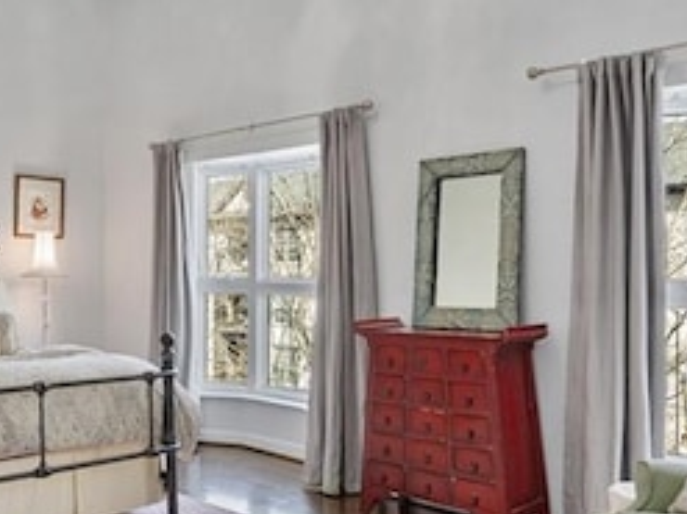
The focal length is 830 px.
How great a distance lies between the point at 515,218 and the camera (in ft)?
13.5

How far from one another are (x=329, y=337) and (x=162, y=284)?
1565mm

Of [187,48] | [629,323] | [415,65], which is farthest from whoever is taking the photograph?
[187,48]

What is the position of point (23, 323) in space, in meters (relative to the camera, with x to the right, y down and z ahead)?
(-2.32, 0.48, 5.69)

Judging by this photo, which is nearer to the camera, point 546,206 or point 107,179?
point 546,206

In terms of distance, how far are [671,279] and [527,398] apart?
81 cm

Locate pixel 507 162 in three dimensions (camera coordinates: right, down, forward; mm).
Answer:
(748, -449, 4175)

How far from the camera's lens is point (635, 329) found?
3.65 meters

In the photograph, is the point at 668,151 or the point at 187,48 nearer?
the point at 668,151

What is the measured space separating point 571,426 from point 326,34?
2535mm

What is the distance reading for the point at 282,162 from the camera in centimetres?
555

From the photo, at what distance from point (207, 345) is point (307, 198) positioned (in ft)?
4.36

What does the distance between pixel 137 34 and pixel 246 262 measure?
1933mm

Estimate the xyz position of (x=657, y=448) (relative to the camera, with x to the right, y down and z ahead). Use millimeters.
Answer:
(1260, 797, 3690)

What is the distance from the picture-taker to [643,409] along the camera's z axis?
143 inches

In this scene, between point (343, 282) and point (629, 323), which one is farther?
point (343, 282)

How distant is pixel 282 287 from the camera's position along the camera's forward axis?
18.1 feet

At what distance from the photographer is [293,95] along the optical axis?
508 cm

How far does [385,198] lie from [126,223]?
237 cm

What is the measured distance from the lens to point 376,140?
184 inches

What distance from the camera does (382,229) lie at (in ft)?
15.3

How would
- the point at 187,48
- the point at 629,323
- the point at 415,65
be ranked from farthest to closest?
the point at 187,48
the point at 415,65
the point at 629,323

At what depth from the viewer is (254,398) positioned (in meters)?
5.53
